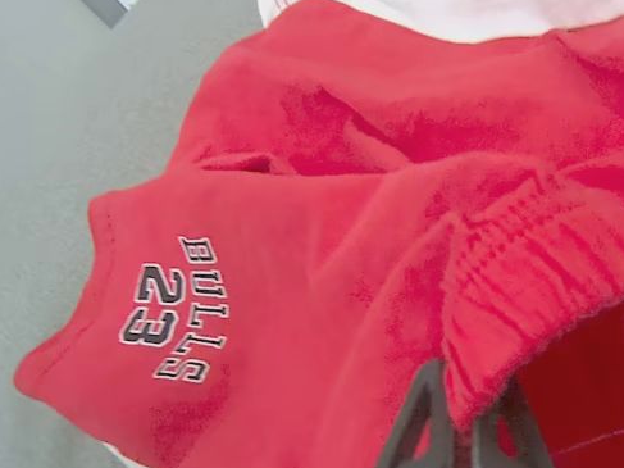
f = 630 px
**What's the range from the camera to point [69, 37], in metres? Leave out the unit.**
1.174

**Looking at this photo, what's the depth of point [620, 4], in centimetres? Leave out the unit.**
18.6

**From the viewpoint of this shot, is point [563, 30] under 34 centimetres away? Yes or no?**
Yes.

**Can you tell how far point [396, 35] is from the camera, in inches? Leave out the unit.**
10.1

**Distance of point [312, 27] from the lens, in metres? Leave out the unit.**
0.284

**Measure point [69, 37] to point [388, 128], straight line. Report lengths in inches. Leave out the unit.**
42.3

